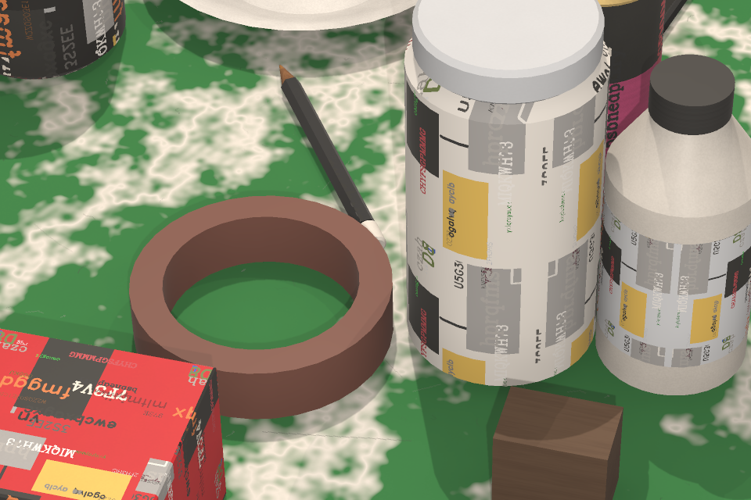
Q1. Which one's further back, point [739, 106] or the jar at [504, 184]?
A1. Point [739, 106]

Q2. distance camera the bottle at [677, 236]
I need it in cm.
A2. ~92.6 centimeters

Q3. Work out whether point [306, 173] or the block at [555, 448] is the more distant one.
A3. Point [306, 173]

